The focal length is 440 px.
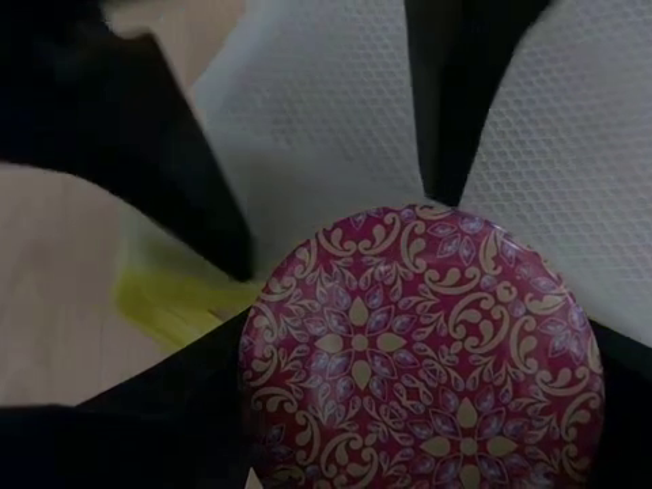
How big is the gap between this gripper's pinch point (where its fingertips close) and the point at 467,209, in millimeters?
50

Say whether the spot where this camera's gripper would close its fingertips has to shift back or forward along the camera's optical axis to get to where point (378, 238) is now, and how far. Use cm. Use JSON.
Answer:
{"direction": "back", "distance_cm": 3.3}

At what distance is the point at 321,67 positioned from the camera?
158mm

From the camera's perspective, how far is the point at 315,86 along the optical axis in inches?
6.17

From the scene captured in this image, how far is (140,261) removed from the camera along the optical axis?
0.148 m

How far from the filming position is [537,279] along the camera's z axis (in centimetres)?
6.9

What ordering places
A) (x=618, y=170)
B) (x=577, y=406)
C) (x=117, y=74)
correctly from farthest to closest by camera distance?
1. (x=618, y=170)
2. (x=117, y=74)
3. (x=577, y=406)

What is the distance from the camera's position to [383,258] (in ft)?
0.242

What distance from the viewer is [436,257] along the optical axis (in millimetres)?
72

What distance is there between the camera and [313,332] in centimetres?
7.4

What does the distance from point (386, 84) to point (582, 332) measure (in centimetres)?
11.1

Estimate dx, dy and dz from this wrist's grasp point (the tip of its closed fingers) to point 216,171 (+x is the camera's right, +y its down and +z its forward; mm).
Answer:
(-50, -40, 20)

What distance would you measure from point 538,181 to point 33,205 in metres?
0.175

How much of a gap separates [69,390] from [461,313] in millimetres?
127

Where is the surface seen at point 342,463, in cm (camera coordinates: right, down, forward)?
(0.3, 3.4, 6.9)

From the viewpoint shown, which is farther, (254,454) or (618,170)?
(618,170)

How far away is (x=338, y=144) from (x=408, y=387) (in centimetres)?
9.9

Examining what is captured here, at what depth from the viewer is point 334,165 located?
14.8 centimetres

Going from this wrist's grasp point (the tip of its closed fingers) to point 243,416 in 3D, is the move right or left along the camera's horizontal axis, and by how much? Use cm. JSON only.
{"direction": "left", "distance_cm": 3.3}

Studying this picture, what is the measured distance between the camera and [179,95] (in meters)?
0.121

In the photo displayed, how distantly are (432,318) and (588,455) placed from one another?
3.3 centimetres

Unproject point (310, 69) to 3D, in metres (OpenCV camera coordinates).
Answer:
(-0.005, -0.062, 0.159)

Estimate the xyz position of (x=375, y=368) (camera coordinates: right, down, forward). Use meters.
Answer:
(0.008, 0.020, 0.070)

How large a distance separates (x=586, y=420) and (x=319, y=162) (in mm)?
109

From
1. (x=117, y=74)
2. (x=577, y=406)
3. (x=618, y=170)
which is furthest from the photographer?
(x=618, y=170)

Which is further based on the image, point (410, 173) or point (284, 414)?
point (410, 173)
